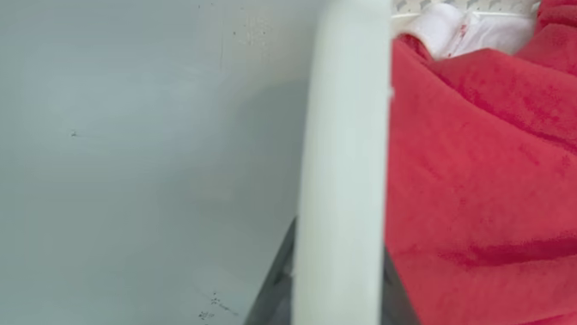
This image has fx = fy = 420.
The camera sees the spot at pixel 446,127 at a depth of 15.4 cm.
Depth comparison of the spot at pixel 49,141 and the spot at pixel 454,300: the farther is the spot at pixel 49,141.
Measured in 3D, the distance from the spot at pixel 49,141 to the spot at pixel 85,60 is 6.9 cm.
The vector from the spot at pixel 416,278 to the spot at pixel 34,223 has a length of 32.3 cm.
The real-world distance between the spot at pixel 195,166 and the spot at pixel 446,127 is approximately 26.3 cm.
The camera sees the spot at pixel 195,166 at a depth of 37.7 cm.
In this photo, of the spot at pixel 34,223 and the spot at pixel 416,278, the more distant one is the spot at pixel 34,223.
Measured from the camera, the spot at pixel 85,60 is 34.8 cm away.
